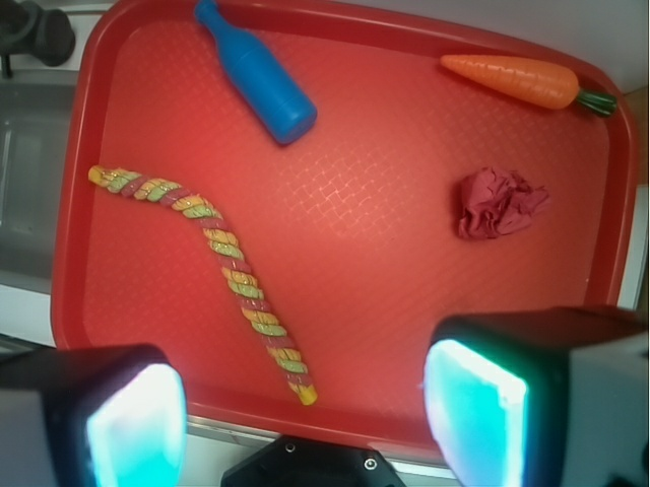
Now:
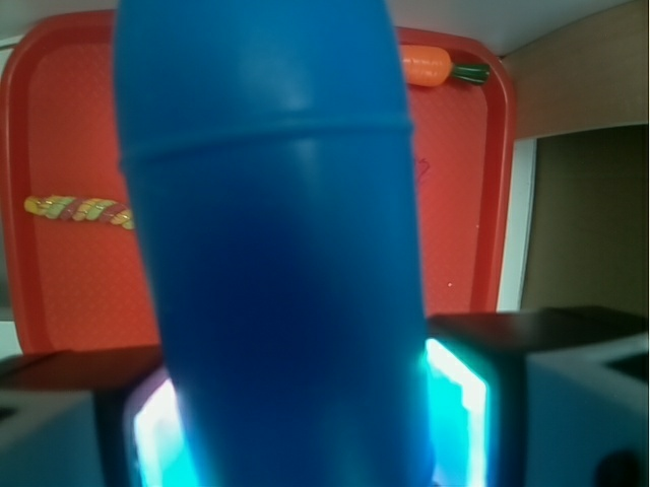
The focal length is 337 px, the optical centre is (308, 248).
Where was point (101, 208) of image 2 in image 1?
[164, 189]
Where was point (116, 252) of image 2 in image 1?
[171, 240]
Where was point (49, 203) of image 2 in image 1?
[113, 175]
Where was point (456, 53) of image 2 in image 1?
[582, 78]
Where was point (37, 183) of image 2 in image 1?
[106, 154]
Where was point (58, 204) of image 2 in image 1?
[122, 178]
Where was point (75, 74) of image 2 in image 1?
[167, 49]
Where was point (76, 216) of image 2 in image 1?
[138, 194]
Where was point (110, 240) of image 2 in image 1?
[167, 227]
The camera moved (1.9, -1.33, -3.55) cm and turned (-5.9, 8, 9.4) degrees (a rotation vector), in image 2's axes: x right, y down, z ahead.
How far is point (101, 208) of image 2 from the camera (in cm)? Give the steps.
In image 1: (164, 189)
Lens distortion: too large to triangulate
Depth ≈ 23.8 cm
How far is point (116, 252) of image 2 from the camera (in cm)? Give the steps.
In image 1: (171, 240)
Lens distortion: small
With the camera's turn undone = (171, 240) rotated by (5.9, -8, -9.4) degrees = (109, 232)
Disparity in y = 232 - 252 = -20 px
Pixels from centre = 232 - 248 = -16 px
Depth = (focal length × move down - pixels from centre × move ahead) / disparity = (337 × (-1.33) - (-16) × (-3.55)) / (-20) = (-448.21 - 56.8) / (-20) = -505.01 / (-20) = 25.3 cm
